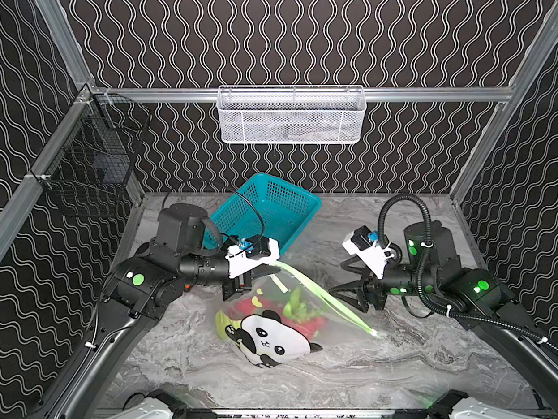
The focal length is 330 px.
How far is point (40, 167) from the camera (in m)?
0.733
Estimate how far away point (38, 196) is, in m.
0.714
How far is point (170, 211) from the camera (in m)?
0.477
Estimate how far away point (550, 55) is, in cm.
84.4
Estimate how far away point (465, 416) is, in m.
0.617
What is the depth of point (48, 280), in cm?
79.6
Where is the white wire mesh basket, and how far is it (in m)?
(292, 114), 1.043 m
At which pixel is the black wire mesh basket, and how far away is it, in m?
(86, 165), 0.954 m
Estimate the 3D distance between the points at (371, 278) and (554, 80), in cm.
72.9
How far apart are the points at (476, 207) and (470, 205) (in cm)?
5.1
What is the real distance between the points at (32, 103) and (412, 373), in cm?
110.1
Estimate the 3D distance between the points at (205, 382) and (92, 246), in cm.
51.5
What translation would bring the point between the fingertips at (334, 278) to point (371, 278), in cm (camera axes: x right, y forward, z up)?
5.1, -8.6, 1.2
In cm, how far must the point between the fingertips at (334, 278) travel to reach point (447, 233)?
23.9
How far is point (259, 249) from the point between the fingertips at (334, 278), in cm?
24.9
